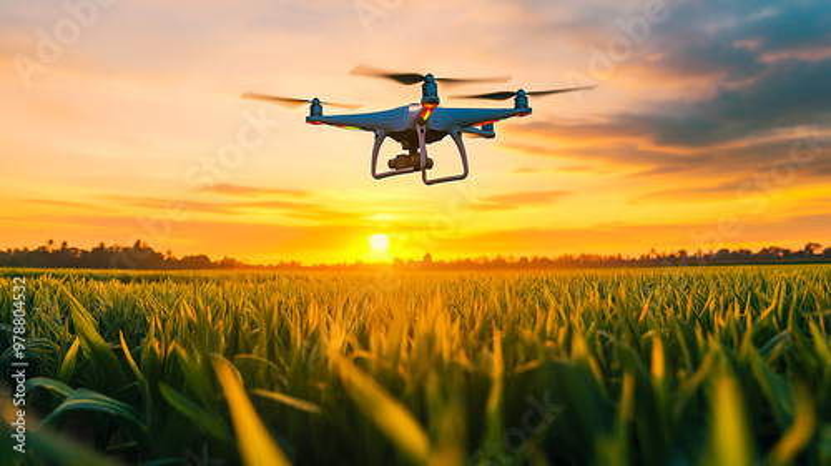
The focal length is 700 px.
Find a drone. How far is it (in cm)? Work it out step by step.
Position in the image: (419, 118)
Edges: (243, 95), (595, 85)
Size in pixels = √((595 - 243)² + (95 - 85)²) = 352 px
True size ≈ 54.5 cm
Distance from the camera = focal length · true size / size in pixels = 700 · 54.5 / 352 = 108.4 cm
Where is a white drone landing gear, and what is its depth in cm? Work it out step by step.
Position in the image: (417, 158)
Edges: (373, 158), (466, 157)
Size in pixels = √((466 - 373)² + (158 - 157)²) = 93 px
True size ≈ 14.4 cm
Distance from the camera = focal length · true size / size in pixels = 700 · 14.4 / 93 = 108.4 cm
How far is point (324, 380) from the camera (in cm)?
32.4
